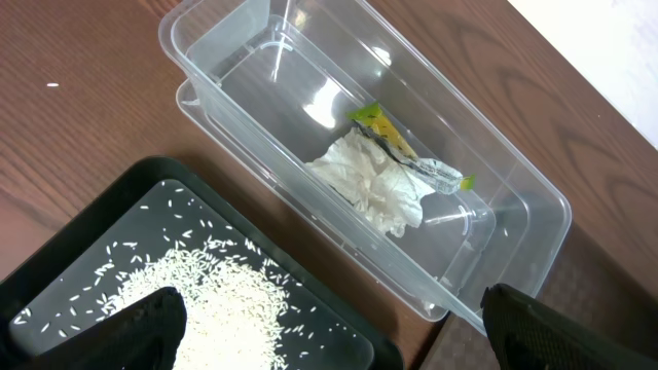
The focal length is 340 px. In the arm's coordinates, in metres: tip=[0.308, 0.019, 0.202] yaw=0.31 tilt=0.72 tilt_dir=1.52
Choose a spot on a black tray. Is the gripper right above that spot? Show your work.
Black tray: pixel (51, 278)
Going straight down, the gripper lands at: (257, 270)
Error right in the image ≈ -0.152 m
Error up in the image ≈ -0.007 m
Image right, in the arm's axes = (cos(yaw), sin(yaw)) = (cos(0.31), sin(0.31)) = (0.952, 0.305)
Image up, in the arm's axes = (-sin(yaw), cos(yaw)) = (-0.305, 0.952)
Move = error right × image right + error up × image up = -0.152 × (0.952, 0.305) + (-0.007) × (-0.305, 0.952) = (-0.143, -0.053) m
Target = tip + move = (0.308, 0.019) + (-0.143, -0.053) = (0.165, -0.034) m
Length of the move = √((-0.143)² + (-0.053)²) = 0.153 m
Lined up (within 0.02 m)? 0.153 ≥ 0.02, so no
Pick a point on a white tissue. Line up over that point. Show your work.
White tissue: pixel (377, 184)
Going straight down, the gripper lands at: (257, 270)
Error right in the image ≈ 0.097 m
Error up in the image ≈ 0.076 m
Image right, in the arm's axes = (cos(yaw), sin(yaw)) = (cos(0.31), sin(0.31)) = (0.952, 0.305)
Image up, in the arm's axes = (-sin(yaw), cos(yaw)) = (-0.305, 0.952)
Move = error right × image right + error up × image up = 0.097 × (0.952, 0.305) + 0.076 × (-0.305, 0.952) = (0.069, 0.102) m
Target = tip + move = (0.308, 0.019) + (0.069, 0.102) = (0.377, 0.121) m
Length of the move = √(0.069² + 0.102²) = 0.123 m
Lined up before the move (within 0.02 m)? 0.123 ≥ 0.02, so no
